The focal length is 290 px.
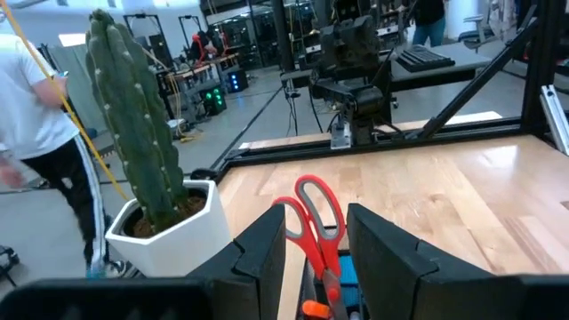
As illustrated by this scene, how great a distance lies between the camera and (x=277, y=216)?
94 mm

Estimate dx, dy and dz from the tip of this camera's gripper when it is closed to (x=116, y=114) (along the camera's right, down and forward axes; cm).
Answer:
(-18.8, -7.0, 18.7)

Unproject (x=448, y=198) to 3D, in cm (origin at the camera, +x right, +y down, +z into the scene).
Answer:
(27.5, 6.0, 48.6)

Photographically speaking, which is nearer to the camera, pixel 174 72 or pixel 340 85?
pixel 340 85

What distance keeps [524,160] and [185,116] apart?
4651 mm

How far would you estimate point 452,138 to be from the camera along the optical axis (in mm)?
657

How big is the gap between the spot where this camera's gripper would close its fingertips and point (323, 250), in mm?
186

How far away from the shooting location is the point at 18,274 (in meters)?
1.978

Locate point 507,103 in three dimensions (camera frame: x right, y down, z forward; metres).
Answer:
(2.148, -0.582, 2.777)

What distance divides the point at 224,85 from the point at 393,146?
5.099 metres

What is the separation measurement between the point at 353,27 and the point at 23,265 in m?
2.744

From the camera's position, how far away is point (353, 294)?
30.5 centimetres

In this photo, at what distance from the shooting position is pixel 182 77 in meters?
4.612

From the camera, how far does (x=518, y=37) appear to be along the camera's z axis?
552mm

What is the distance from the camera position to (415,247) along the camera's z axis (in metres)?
0.069

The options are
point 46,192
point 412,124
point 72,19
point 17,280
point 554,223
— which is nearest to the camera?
point 554,223

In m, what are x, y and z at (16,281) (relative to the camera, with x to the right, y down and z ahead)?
(-1.808, 0.789, 1.909)

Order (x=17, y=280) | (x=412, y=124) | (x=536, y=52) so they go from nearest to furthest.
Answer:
1. (x=536, y=52)
2. (x=412, y=124)
3. (x=17, y=280)

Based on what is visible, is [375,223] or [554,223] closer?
[375,223]

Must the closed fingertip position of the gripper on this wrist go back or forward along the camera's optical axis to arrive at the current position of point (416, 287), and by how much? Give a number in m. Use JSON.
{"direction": "back", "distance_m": 0.051}

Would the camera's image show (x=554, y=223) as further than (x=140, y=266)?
Yes

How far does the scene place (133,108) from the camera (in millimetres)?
301

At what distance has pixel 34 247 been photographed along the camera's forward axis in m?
2.252

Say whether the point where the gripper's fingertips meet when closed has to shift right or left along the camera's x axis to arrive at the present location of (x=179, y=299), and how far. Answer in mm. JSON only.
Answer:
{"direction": "left", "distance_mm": 23}

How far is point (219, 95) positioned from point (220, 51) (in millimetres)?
942

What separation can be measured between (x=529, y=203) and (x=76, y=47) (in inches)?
229.54

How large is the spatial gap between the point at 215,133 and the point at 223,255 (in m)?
4.026
